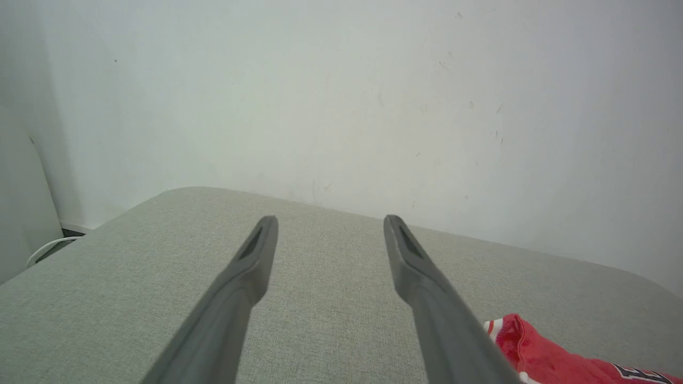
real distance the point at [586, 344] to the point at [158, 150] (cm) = 94.8
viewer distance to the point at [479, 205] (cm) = 68.7
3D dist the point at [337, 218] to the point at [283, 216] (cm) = 10.0
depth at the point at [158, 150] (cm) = 70.7
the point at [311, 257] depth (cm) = 35.9
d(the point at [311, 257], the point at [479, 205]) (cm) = 52.7
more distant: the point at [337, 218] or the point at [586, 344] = point at [337, 218]
